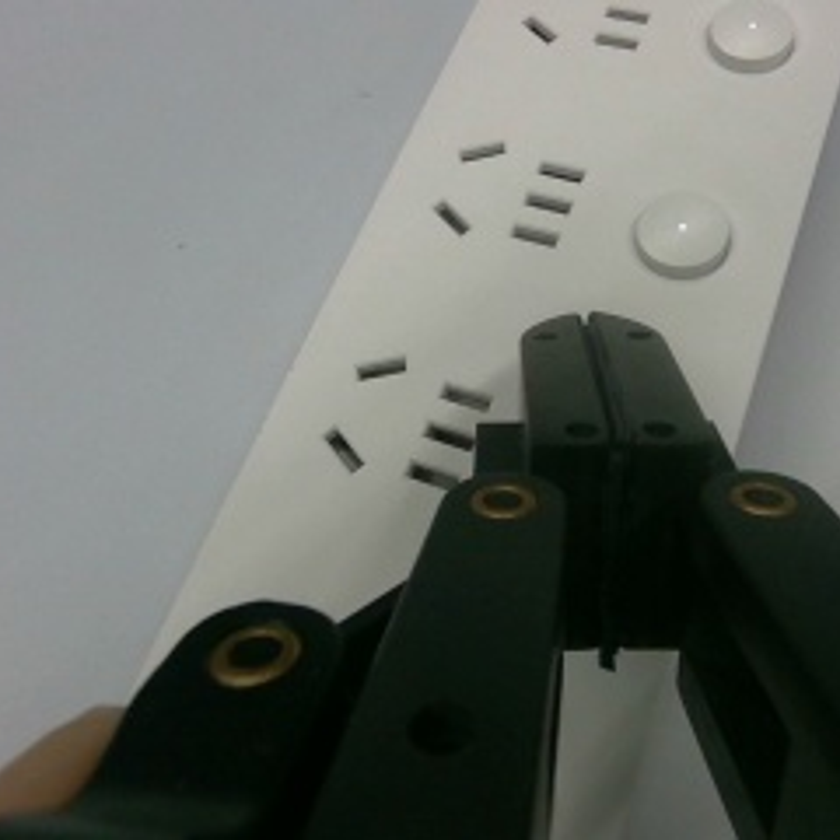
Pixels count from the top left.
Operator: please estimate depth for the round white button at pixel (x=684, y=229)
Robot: The camera is 11.7 centimetres from the round white button at pixel (x=684, y=229).
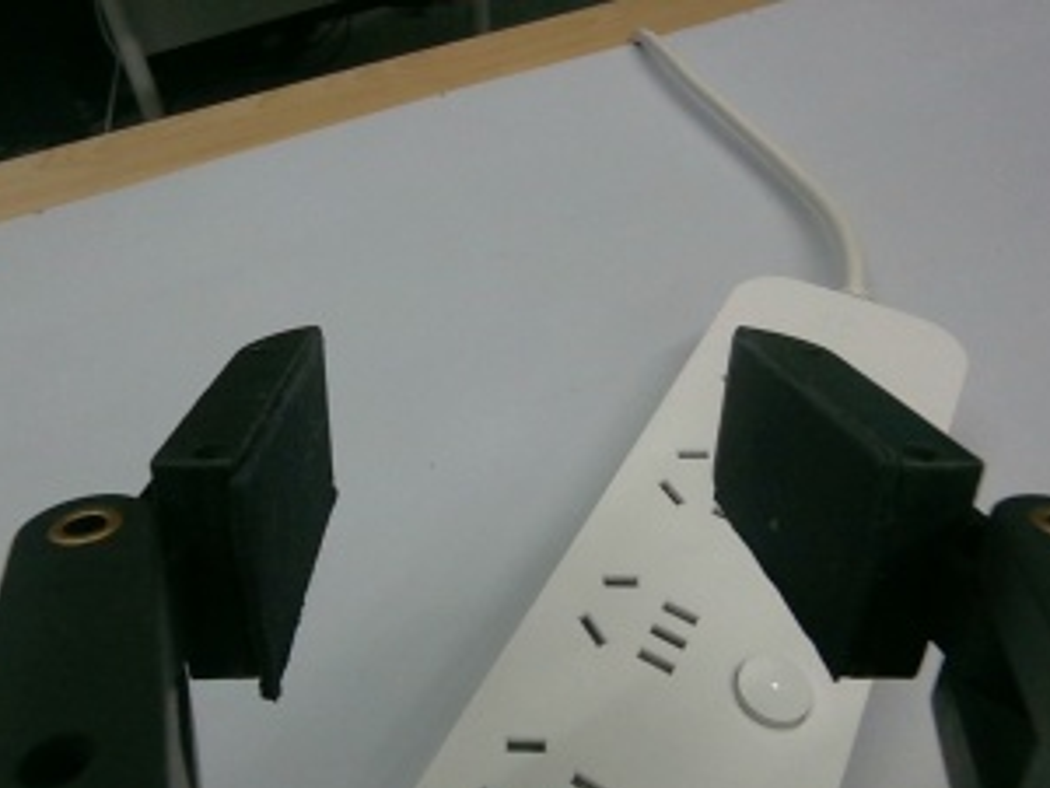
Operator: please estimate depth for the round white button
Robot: The camera is 15.1 centimetres from the round white button.
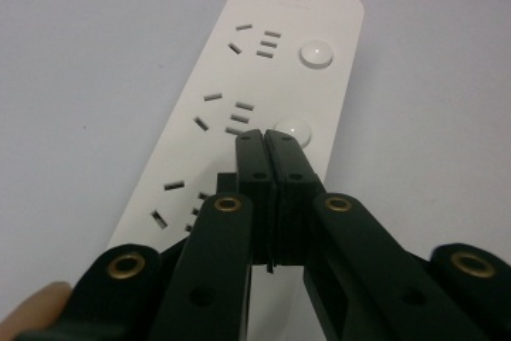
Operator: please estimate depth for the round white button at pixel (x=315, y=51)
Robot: The camera is 13.7 centimetres from the round white button at pixel (x=315, y=51).
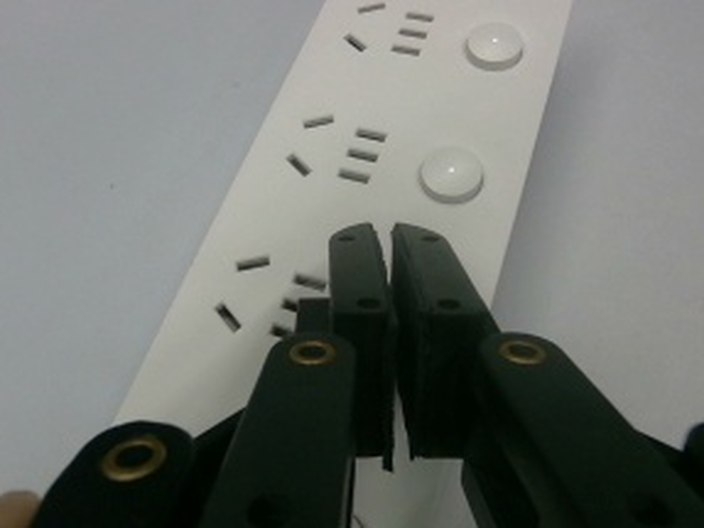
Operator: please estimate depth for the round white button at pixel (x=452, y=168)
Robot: The camera is 12.5 centimetres from the round white button at pixel (x=452, y=168).
